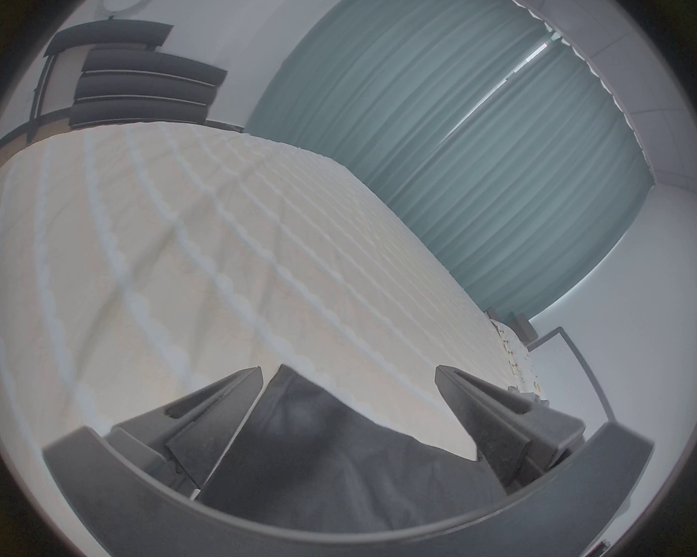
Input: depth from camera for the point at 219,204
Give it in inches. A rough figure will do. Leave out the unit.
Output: 9
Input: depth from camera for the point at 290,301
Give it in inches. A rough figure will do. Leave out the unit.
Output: 8
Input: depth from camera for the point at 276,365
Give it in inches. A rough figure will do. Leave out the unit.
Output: 6
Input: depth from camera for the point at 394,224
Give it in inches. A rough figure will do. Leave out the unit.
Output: 35
